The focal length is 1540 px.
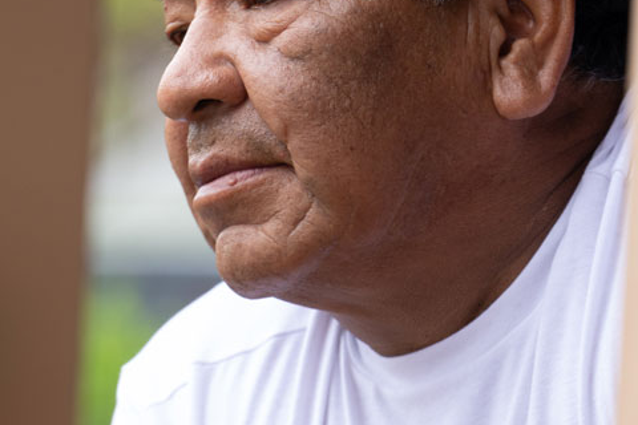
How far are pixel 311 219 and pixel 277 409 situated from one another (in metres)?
0.29

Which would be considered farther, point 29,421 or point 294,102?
point 29,421

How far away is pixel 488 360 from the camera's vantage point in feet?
4.44

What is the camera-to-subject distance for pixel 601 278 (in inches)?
50.5

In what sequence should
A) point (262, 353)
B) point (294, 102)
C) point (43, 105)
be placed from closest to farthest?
point (294, 102) < point (262, 353) < point (43, 105)

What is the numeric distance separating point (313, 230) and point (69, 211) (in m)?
1.23

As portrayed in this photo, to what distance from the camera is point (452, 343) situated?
137 centimetres

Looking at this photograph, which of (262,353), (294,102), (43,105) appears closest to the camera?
(294,102)

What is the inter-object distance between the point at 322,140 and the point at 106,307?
618 centimetres

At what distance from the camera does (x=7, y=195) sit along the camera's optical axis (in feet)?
7.87

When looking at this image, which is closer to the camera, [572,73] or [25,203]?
[572,73]

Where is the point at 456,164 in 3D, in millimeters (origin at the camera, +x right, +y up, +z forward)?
(118, 42, 1315)

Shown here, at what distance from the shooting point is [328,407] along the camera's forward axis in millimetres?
1452

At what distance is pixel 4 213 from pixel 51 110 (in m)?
0.18

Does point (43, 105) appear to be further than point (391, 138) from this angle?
Yes

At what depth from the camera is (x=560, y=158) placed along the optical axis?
4.53 feet

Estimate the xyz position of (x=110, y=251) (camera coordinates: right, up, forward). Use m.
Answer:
(-1.34, -0.25, 9.96)

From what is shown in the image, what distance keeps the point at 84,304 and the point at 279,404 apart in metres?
1.05

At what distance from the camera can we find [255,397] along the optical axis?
149cm

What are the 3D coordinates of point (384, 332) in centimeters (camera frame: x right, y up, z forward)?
(6, -11, 141)

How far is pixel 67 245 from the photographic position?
2.44 meters

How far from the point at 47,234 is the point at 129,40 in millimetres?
8169

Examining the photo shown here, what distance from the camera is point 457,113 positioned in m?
1.31
